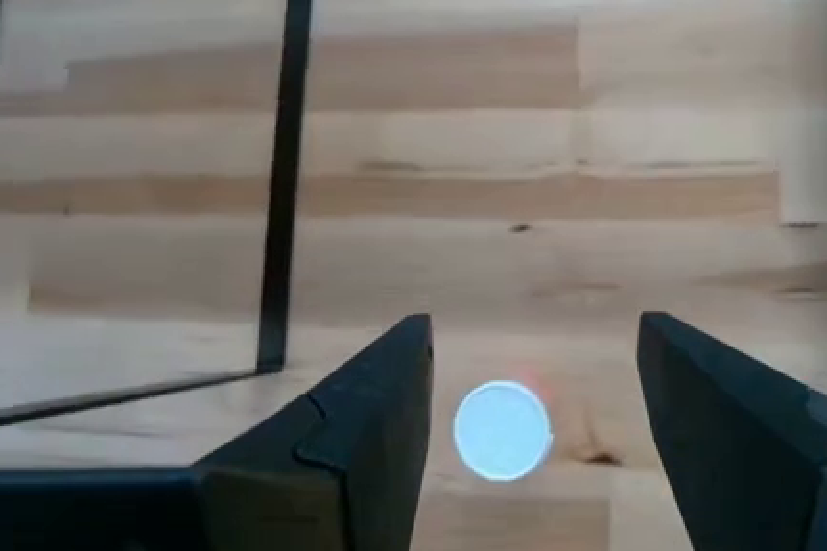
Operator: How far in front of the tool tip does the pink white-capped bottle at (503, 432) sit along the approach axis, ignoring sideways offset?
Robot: about 4.6 centimeters
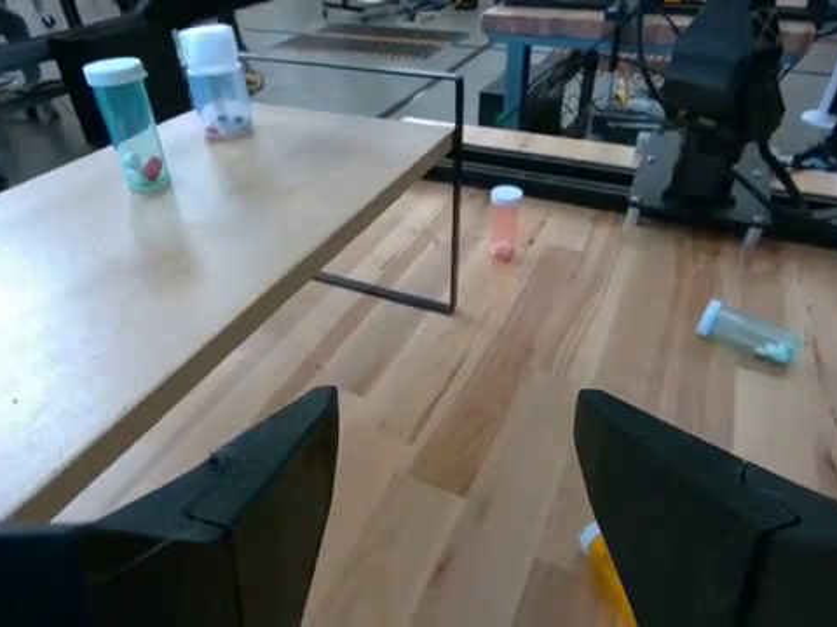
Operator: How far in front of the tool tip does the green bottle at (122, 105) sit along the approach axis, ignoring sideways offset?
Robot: about 20.1 centimeters
